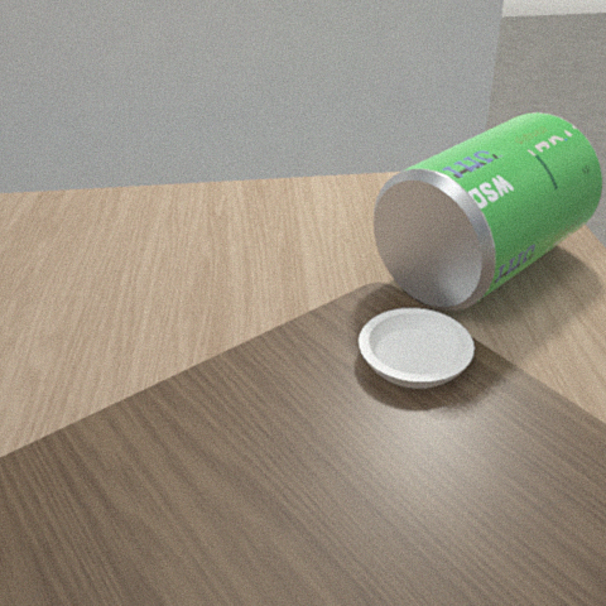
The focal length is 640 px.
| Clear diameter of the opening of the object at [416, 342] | 4.4 cm |
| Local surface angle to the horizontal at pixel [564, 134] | 24° |
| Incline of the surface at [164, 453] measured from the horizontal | 0° |
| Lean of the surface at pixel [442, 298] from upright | 0° |
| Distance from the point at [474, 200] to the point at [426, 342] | 7.1 cm |
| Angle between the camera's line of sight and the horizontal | 36° |
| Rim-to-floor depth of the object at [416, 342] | 0.7 cm |
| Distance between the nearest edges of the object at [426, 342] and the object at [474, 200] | 0.7 cm |
